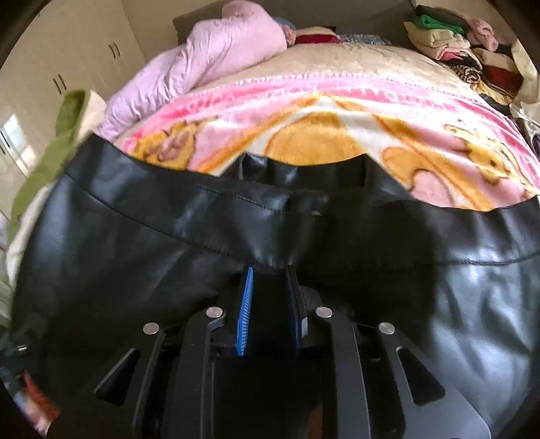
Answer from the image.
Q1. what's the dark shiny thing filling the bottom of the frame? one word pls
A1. Jacket

Q2. Where along the depth axis is the jacket at [169, 257], counting from the camera in millimeters? Number only.
A2. 136

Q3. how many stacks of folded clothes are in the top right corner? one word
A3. One

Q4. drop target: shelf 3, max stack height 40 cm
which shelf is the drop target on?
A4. The drop target is on shelf 3.

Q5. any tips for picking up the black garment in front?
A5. Pinch a fold of the fabric near the top edge and lift slowly so it doesn't snag or drag the bedding.

